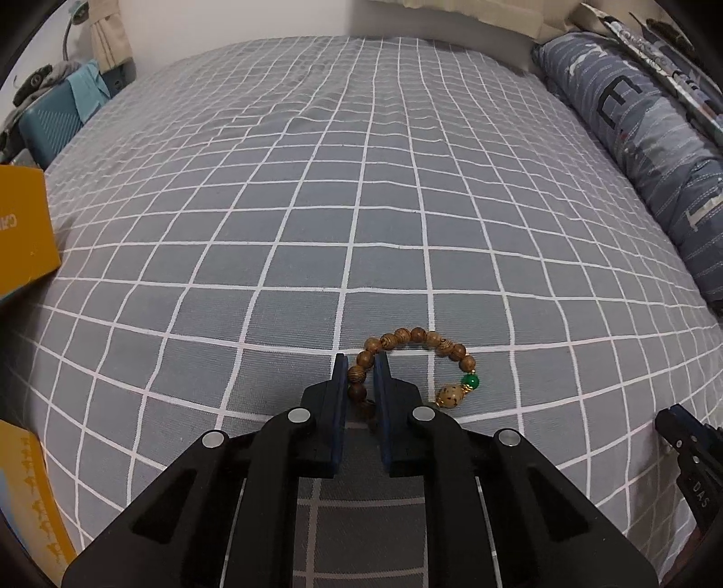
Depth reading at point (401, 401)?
84 mm
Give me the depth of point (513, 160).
284 mm
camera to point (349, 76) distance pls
421 mm
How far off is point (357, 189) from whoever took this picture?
214 mm
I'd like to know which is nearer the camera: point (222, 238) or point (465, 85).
Point (222, 238)
